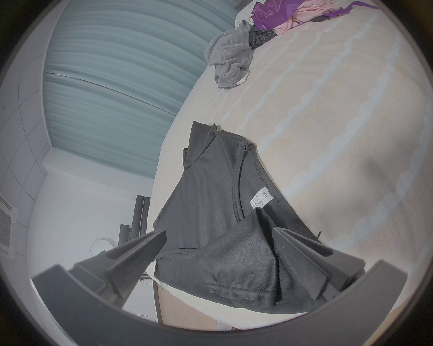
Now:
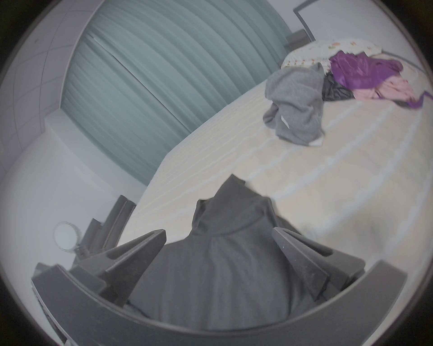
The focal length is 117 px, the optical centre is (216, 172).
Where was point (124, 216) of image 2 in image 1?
[147, 211]
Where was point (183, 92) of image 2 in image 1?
[157, 83]
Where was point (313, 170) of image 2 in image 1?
[239, 97]
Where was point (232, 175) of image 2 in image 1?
[194, 121]
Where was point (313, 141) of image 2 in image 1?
[239, 80]
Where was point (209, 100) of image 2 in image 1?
[182, 81]
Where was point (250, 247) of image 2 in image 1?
[210, 154]
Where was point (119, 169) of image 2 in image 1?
[127, 173]
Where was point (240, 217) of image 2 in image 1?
[204, 143]
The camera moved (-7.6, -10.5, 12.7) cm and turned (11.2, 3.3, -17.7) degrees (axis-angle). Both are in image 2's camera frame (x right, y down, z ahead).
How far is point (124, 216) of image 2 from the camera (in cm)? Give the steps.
In image 1: (147, 211)
Lens distortion: too large to triangulate
Depth by eye ≈ 165.8 cm
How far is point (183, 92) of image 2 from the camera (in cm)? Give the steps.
In image 1: (157, 83)
Lens distortion: too large to triangulate
Depth by eye ≈ 113.8 cm
